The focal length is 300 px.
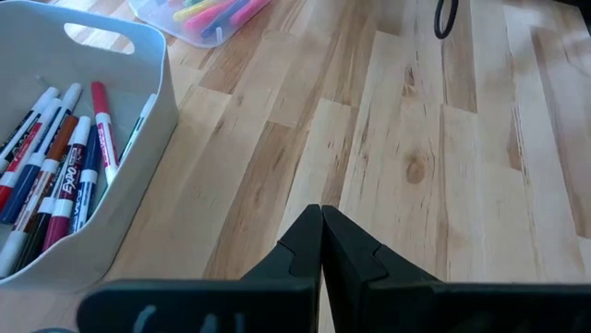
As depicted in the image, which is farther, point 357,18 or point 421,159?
point 357,18

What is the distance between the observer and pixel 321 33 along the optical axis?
37.6 cm

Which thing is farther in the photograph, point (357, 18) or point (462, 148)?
point (357, 18)

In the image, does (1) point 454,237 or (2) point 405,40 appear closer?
(1) point 454,237

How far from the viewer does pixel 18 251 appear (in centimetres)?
20.3

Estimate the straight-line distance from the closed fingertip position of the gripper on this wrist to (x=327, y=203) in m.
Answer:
0.152

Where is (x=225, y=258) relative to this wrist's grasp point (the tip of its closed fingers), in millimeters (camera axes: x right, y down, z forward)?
(-65, 49, 119)

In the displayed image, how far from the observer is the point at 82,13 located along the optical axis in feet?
0.752

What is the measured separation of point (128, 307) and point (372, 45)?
399mm

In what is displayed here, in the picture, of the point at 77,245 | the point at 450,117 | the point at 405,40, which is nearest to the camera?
the point at 77,245

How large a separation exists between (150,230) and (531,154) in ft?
1.239

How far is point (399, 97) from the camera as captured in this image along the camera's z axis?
0.336 metres

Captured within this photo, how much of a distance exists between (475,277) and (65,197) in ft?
1.069

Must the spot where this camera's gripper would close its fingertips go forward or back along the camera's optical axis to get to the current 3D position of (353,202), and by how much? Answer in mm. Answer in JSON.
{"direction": "forward", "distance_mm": 154}

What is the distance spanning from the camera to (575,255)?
0.262 m

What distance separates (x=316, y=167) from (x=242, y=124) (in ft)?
0.276

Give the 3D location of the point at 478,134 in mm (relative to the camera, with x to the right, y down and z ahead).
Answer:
(196, -38, 320)

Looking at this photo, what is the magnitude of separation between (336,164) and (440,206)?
0.332 ft

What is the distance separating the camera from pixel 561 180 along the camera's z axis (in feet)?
0.989

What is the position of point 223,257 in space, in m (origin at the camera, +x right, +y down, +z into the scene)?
(-0.057, 0.067, 0.228)

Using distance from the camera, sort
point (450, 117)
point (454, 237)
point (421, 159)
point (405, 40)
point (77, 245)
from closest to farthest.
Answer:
1. point (77, 245)
2. point (454, 237)
3. point (421, 159)
4. point (450, 117)
5. point (405, 40)

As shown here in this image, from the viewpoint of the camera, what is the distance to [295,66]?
1.122ft

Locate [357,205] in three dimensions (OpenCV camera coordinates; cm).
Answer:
(5.3, 3.2, 26.3)

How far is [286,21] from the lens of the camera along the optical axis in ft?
1.251

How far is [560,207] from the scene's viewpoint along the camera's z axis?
0.285 meters

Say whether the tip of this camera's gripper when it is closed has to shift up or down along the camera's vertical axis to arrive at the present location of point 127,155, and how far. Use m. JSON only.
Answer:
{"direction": "up", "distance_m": 0.028}

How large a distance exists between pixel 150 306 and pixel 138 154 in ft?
0.684
